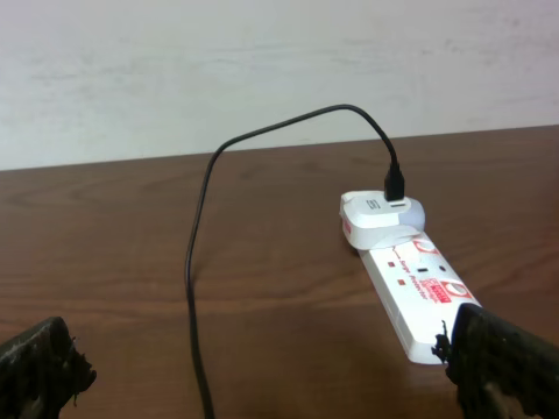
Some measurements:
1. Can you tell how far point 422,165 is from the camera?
approx. 21.1 inches
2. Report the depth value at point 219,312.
approx. 12.6 inches
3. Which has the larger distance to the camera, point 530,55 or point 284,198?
point 530,55
